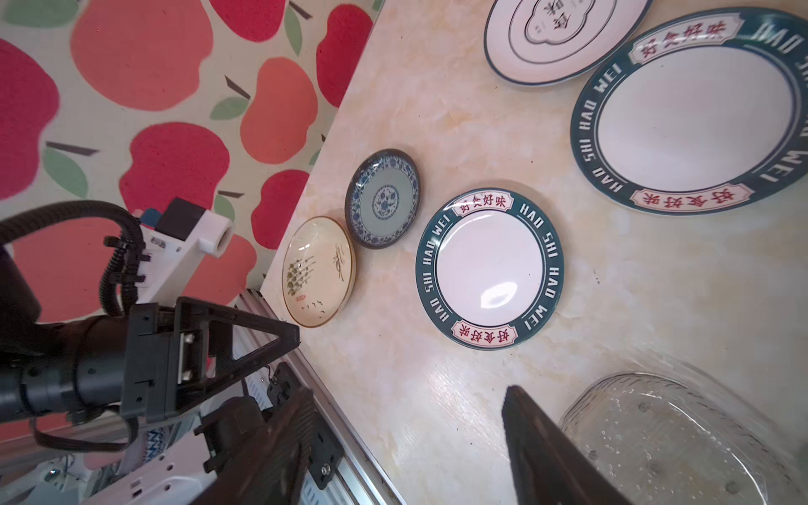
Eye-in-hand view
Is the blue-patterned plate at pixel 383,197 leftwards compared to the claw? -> Yep
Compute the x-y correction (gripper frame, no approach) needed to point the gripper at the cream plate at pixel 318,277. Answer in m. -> Shift 0.157 m left and 0.197 m down.
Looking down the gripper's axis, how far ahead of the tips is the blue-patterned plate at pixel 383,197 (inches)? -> The blue-patterned plate at pixel 383,197: 14.9 in.
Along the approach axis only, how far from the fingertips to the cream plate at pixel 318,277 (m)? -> Close to 0.367 m.
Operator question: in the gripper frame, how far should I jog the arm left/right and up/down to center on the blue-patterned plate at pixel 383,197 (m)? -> Move 0.035 m left and 0.060 m down.
